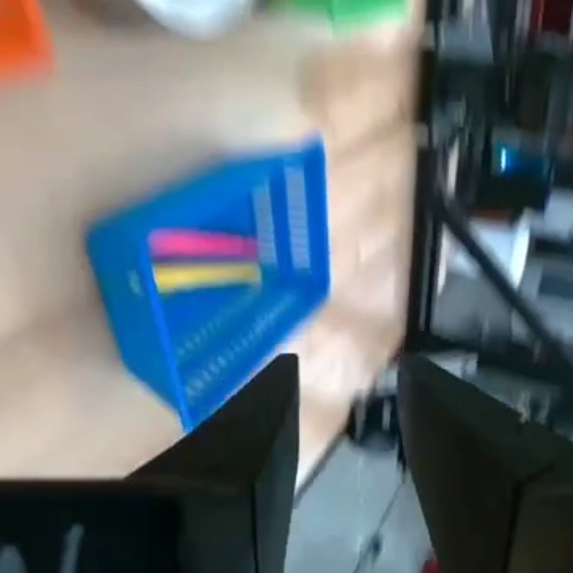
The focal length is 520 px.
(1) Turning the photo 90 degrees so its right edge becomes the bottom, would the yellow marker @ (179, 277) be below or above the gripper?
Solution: Above.
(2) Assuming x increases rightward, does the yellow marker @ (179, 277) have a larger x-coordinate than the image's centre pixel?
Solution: No.
